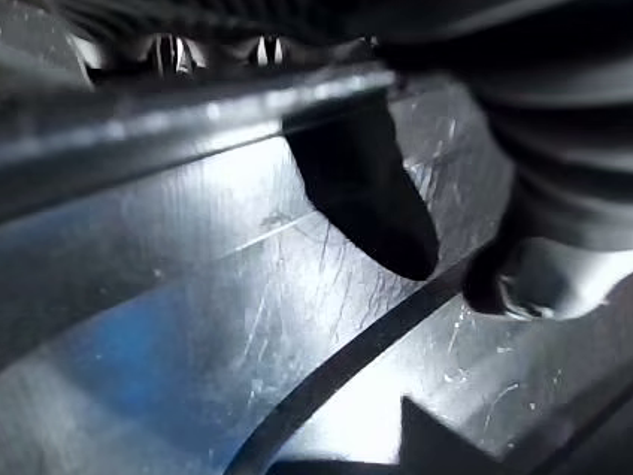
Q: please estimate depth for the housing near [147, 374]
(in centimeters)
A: roughly 10.2cm
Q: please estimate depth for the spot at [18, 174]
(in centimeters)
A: roughly 7.1cm
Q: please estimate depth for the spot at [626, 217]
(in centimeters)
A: roughly 8.1cm
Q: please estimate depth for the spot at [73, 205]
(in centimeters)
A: roughly 8.3cm
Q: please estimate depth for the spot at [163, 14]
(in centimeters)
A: roughly 8.8cm
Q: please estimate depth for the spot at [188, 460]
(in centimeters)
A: roughly 10.7cm
